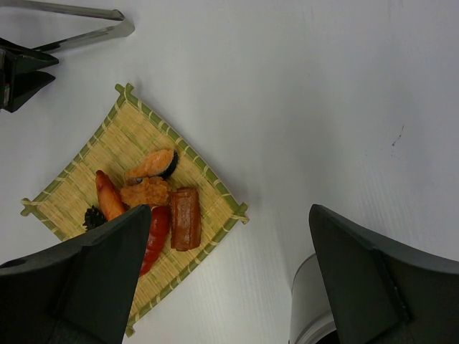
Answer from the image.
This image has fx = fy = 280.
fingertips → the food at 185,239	0.184 metres
